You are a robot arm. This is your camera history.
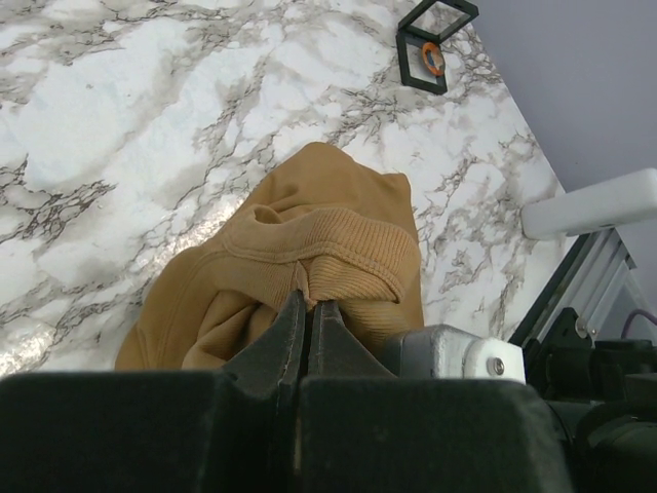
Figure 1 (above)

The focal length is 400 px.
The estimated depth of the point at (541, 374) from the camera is 19.9 in.
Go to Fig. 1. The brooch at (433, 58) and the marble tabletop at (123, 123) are 14.9 in apart.
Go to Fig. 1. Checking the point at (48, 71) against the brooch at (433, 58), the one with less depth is the point at (48, 71).
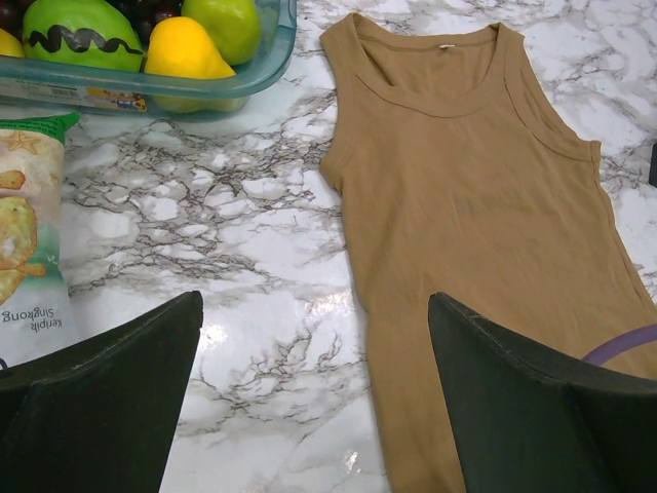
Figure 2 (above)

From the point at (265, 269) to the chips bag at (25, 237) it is 6.9 in.
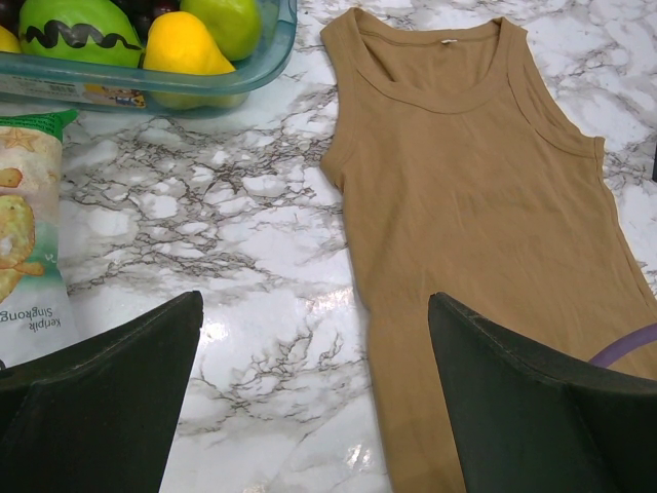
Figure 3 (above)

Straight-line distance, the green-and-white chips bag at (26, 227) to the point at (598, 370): 11.5 in.
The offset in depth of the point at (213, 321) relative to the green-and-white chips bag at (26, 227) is 3.5 in.
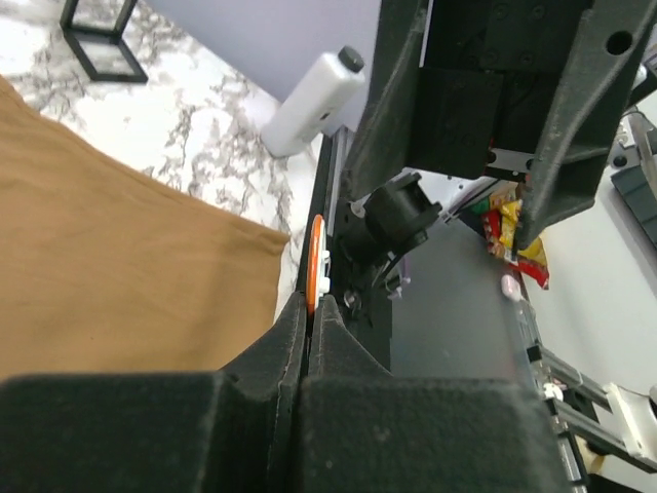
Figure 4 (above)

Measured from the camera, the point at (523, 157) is 7.5 in away.
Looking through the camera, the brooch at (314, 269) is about 5.1 in away.
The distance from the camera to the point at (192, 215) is 17.3 in.
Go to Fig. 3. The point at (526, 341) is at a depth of 3.9 in.
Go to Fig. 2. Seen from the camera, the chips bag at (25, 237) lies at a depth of 9.6 in.
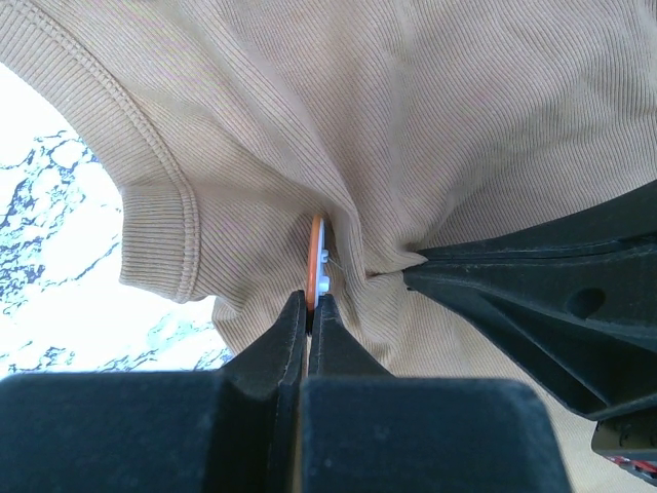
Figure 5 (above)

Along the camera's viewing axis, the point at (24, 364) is 7.0 in out.
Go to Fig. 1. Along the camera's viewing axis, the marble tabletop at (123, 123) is 12.6 in out.
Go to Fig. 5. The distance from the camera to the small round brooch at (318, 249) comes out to 5.1 in.
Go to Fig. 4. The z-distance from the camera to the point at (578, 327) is 88.4 in.
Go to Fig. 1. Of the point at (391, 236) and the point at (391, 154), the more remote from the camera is the point at (391, 154).
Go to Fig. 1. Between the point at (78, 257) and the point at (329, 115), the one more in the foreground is the point at (78, 257).
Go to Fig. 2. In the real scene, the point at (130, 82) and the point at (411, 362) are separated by 12.5 in, point to point.
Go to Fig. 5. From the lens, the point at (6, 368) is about 7.0 in away.
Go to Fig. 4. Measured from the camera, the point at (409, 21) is 6.6 in away.
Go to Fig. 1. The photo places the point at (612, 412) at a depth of 7.8 in.
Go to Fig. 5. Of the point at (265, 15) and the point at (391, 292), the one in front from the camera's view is the point at (265, 15).
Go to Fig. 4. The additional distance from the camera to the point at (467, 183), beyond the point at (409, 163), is 11.2 in.
